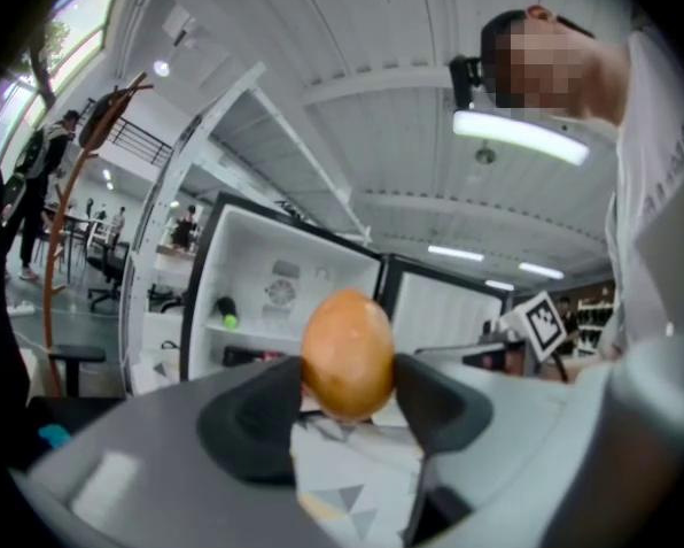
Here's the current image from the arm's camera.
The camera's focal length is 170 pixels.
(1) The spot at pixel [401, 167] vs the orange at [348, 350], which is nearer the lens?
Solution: the orange at [348, 350]
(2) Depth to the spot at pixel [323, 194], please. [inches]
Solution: 53.1 in
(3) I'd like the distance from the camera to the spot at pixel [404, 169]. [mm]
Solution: 2060 mm
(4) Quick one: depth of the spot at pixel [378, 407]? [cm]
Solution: 8.7 cm
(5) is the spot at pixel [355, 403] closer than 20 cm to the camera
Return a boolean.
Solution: true
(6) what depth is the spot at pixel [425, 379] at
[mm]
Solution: 64 mm
